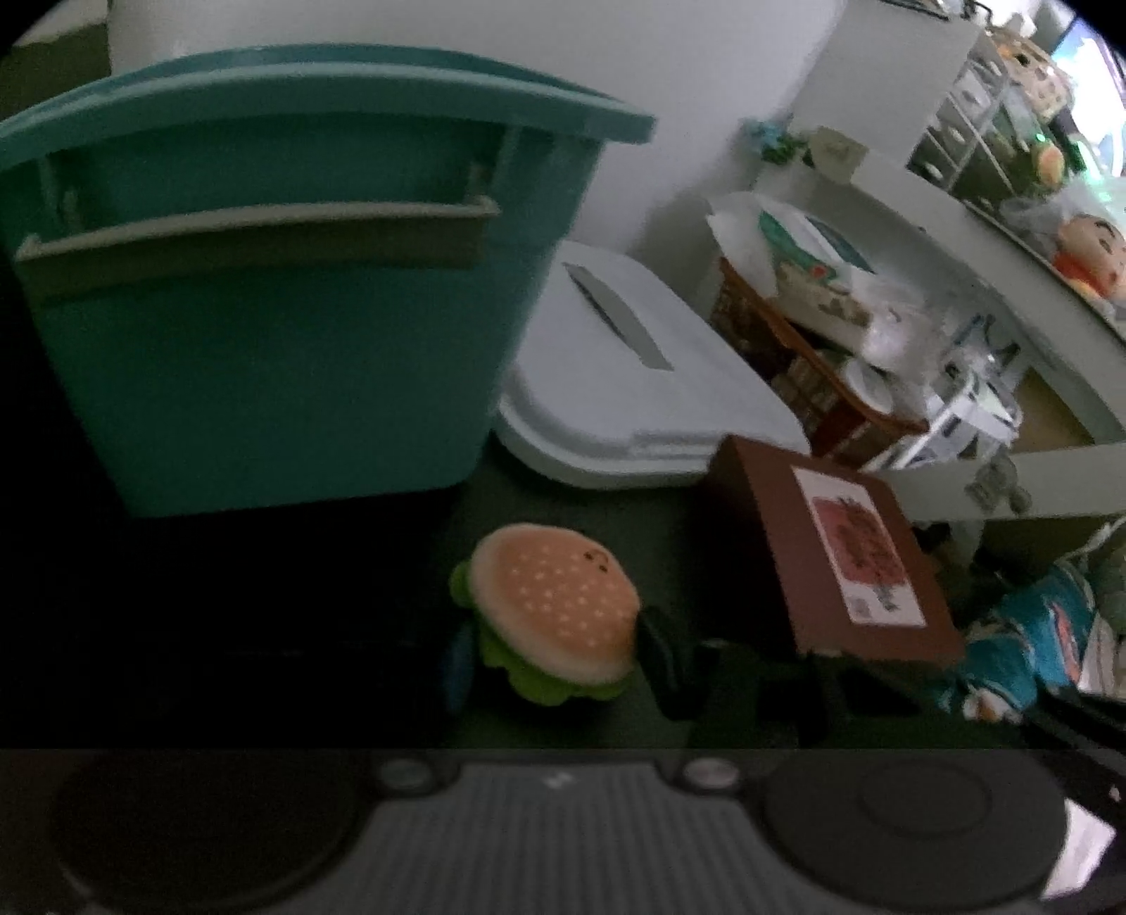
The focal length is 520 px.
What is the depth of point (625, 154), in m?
0.393
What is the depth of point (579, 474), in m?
0.213
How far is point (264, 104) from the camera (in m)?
0.062
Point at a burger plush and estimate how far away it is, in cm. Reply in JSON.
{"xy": [553, 602], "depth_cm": 13.0}
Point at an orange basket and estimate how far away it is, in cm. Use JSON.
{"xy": [846, 433], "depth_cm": 32.6}
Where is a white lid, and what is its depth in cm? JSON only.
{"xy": [592, 417], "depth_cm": 22.2}
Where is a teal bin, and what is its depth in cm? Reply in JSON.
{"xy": [283, 262], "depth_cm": 6.9}
